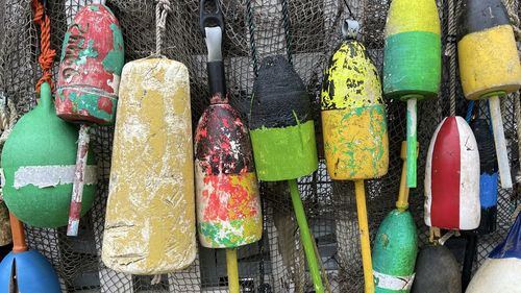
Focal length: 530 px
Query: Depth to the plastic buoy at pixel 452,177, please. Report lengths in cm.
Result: It's about 106.0 cm away.
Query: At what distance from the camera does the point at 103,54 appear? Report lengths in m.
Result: 1.066 m.
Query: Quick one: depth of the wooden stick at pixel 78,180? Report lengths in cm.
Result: Looks like 105.7 cm.
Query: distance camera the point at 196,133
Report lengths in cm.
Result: About 109.8 cm.
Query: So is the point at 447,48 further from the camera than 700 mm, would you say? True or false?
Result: true
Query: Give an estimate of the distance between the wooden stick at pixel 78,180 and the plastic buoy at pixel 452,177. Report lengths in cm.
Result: I'd say 74.2 cm.
